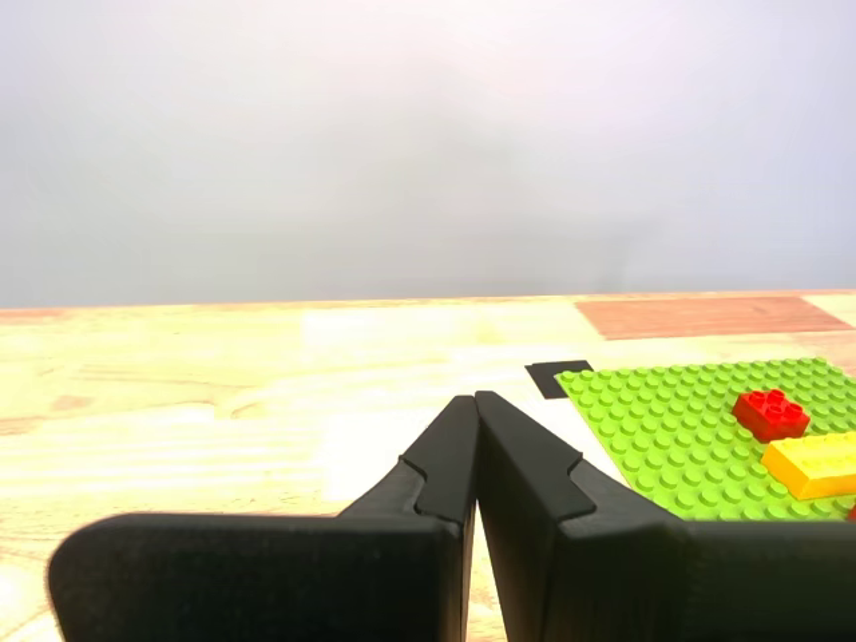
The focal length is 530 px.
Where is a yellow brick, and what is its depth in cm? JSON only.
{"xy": [816, 467], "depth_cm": 30.5}
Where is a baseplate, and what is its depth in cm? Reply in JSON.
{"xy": [664, 421], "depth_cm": 36.4}
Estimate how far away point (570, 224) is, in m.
0.76
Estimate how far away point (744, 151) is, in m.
0.75
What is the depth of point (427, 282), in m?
0.77
